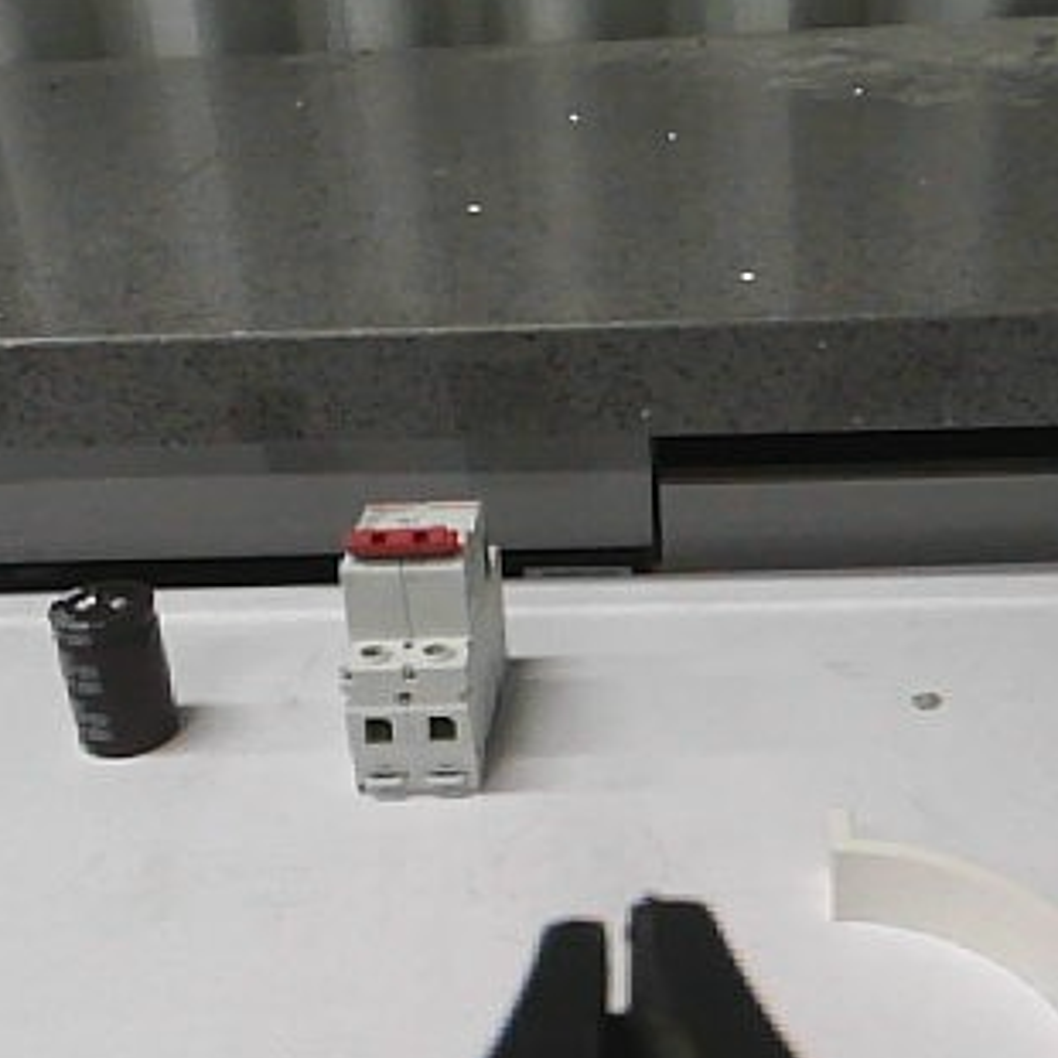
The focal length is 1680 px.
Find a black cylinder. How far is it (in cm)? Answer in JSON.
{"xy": [104, 622], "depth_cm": 48.7}
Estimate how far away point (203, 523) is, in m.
0.594
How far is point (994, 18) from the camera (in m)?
1.024
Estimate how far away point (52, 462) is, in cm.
58.1
